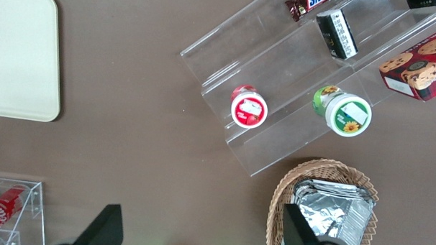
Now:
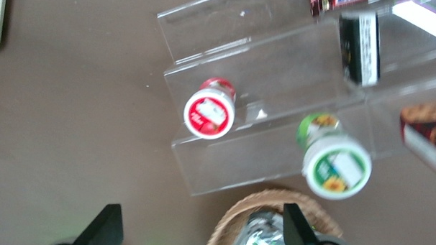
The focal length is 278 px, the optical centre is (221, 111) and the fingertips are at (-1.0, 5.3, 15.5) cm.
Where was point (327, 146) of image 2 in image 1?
[338, 102]
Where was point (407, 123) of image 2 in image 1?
[385, 73]
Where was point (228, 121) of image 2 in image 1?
[264, 110]
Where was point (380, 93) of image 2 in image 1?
[362, 60]
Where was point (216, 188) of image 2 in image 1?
[267, 165]
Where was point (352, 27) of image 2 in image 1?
[328, 22]
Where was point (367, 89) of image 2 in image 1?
[351, 60]
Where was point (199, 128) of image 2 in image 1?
[245, 122]
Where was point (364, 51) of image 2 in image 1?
[341, 35]
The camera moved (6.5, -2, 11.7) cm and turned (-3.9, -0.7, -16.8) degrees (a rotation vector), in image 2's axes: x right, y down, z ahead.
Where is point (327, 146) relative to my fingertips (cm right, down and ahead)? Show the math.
Match in image 1: (338, 102)
Lens distortion: small
With the camera's turn undone = (338, 102) rotated by (3.9, 0.7, 16.8) degrees = (342, 118)
Disparity in y = 118 − 146 = -28 px
Pixels from centre = 118 − 111 = 7 px
Depth = (focal length × move down − pixels from centre × move ahead) / disparity = (278 × (-2) − 7 × 11.7) / (-28) = (-556 − 81.9) / (-28) = -637.9 / (-28) = 22.8 cm
Right of the camera = (x − centre x) × depth / focal length = (327 − 221) × 22.8 / 278 = 8.7 cm
Down from the camera = (y − centre y) × depth / focal length = (146 − 111) × 22.8 / 278 = 2.9 cm
From the fingertips = (right, down, depth) − fingertips = (8.7, 2.9, 22.8) − (-1.0, 5.3, 15.5) = (9.7, -2.4, 7.3) cm
Between the fingers? no
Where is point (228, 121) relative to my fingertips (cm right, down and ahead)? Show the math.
Match in image 1: (264, 110)
Lens distortion: small
With the camera's turn undone = (264, 110) rotated by (3.9, 0.7, 16.8) degrees = (269, 104)
Disparity in x = 269 − 228 = 41 px
Pixels from centre = 269 − 221 = 48 px
Depth = (focal length × move right − pixels from centre × move ahead) / disparity = (278 × 6.5 − 48 × 11.7) / 41 = (1807 − 561.6) / 41 = 1245.4 / 41 = 30.4 cm
Right of the camera = (x − centre x) × depth / focal length = (228 − 221) × 30.4 / 278 = 0.8 cm
Down from the camera = (y − centre y) × depth / focal length = (121 − 111) × 30.4 / 278 = 1.1 cm
From the fingertips = (right, down, depth) − fingertips = (0.8, 1.1, 30.4) − (-1.0, 5.3, 15.5) = (1.8, -4.2, 14.9) cm
Between the fingers? no
